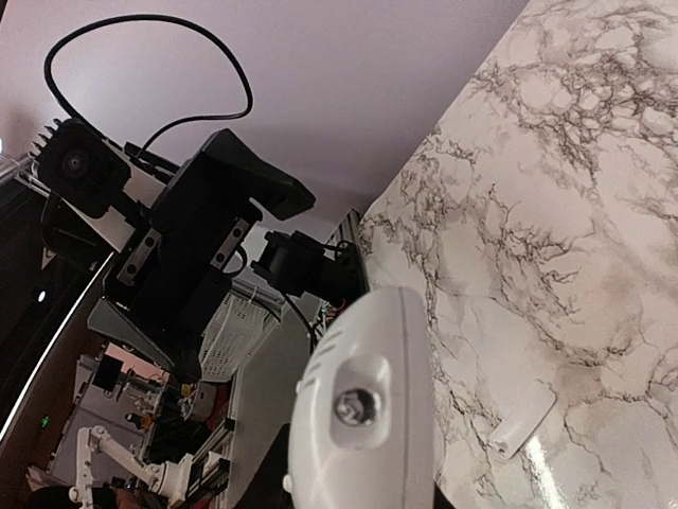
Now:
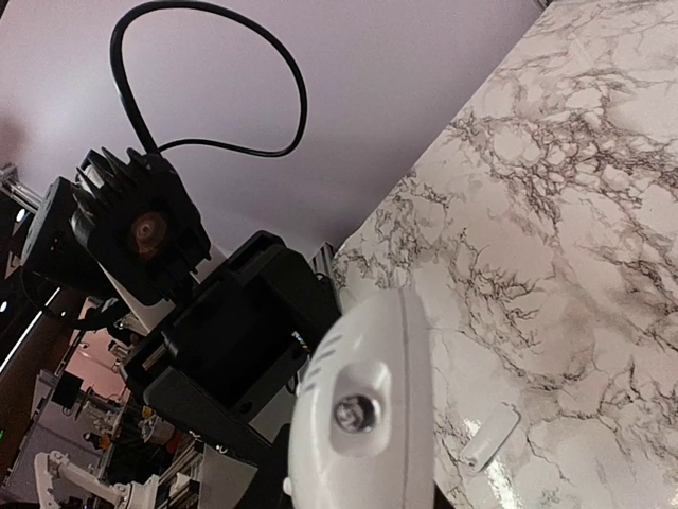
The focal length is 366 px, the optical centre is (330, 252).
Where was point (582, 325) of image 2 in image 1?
[627, 289]
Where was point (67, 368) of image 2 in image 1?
[107, 351]
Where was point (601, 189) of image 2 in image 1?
[641, 134]
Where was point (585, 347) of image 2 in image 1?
[631, 315]
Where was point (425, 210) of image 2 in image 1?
[451, 168]
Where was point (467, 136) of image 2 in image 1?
[492, 87]
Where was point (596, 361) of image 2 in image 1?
[645, 332]
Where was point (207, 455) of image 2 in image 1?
[237, 433]
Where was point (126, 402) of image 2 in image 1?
[166, 381]
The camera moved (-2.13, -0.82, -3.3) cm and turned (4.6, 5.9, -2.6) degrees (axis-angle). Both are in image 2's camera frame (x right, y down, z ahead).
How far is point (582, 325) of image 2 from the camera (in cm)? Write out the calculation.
Match in image 1: (627, 289)
Lens distortion: too large to triangulate
Estimated depth ≈ 24.4 cm
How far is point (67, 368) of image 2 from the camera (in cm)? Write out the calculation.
Match in image 1: (107, 351)
Lens distortion: too large to triangulate
Estimated depth ≈ 285.2 cm
